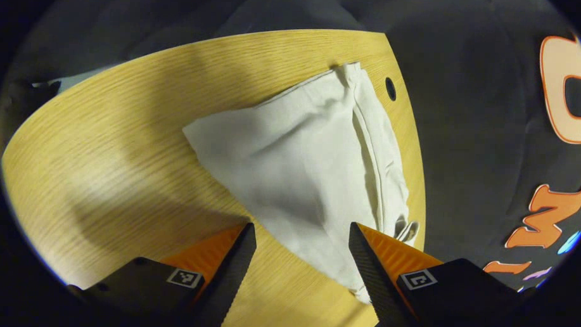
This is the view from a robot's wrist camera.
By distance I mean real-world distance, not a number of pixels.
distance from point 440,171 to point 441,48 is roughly 16.7 inches
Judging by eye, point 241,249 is 4.5 inches from the camera.
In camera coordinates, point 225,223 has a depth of 5.8 inches.
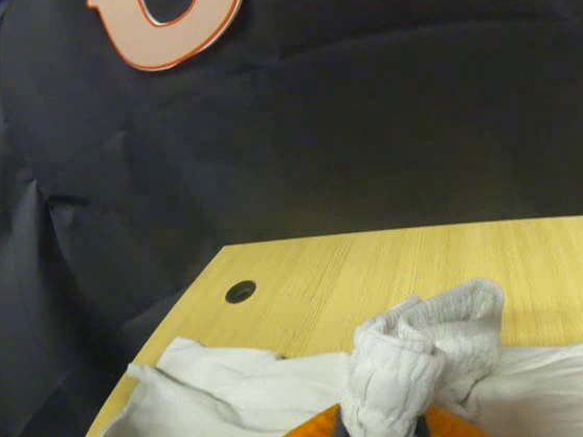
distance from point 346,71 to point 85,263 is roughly 40.3 inches
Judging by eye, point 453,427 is 3.6 inches from the camera.
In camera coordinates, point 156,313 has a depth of 40.2 inches.
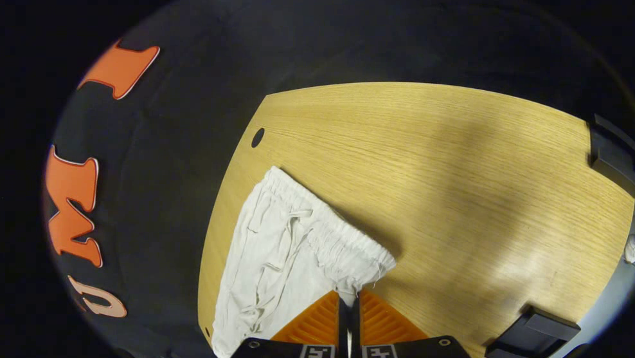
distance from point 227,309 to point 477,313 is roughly 18.5 inches
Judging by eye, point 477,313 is 3.3 inches from the camera.
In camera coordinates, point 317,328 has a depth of 3.1 inches.
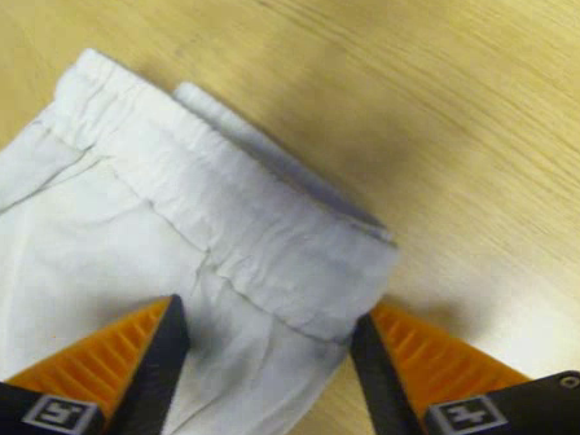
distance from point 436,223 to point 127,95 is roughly 5.7 inches
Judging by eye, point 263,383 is 6.0 inches from the camera.
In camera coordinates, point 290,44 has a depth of 6.8 inches.
